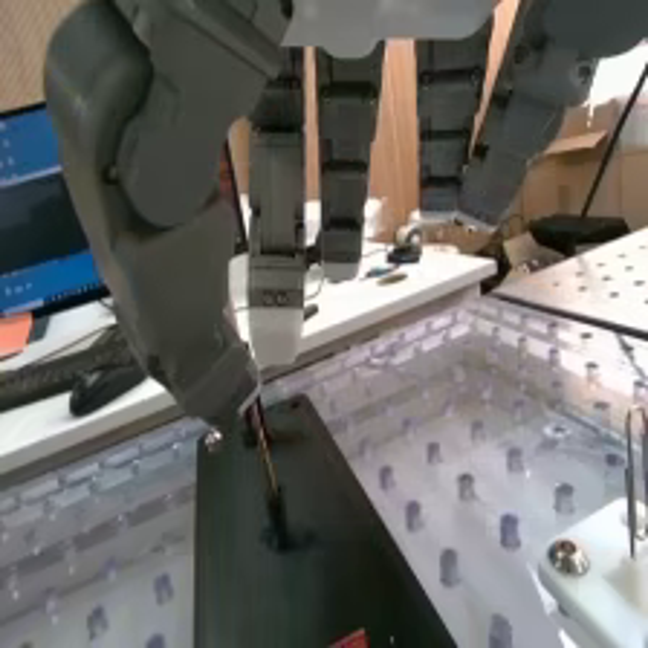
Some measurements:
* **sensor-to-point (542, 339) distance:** 25.3 centimetres
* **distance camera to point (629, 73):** 229.9 centimetres
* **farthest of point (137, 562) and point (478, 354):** point (478, 354)
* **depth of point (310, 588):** 12.5 centimetres
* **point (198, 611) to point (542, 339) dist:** 22.7 centimetres
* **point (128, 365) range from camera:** 59.3 centimetres
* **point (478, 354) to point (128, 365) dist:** 52.0 centimetres
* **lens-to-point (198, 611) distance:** 12.9 centimetres
